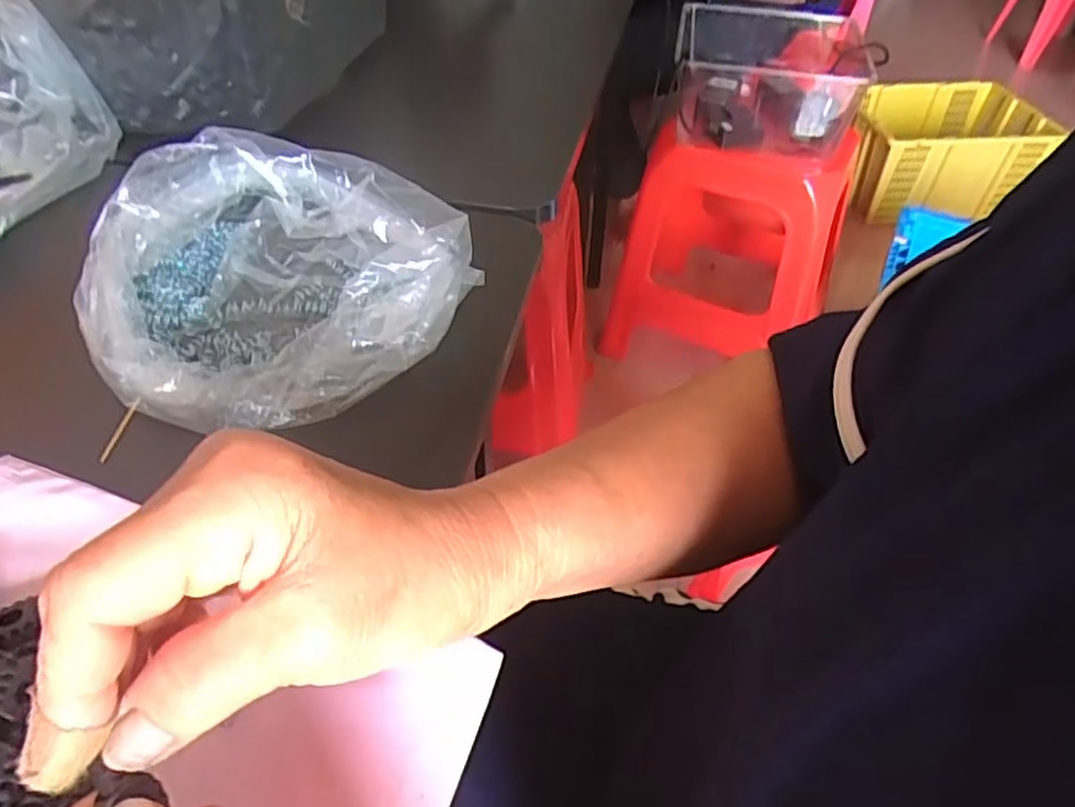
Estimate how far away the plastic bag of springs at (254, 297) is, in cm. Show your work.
Edges: (78, 280), (482, 280)
Physical span ≈ 21.4 cm
Span in the image = 482 − 78 = 404 px
Focal length ≈ 710 px
Distance = focal length × physical span / span in the image = 710 × 21.4 / 404 = 37.6 cm
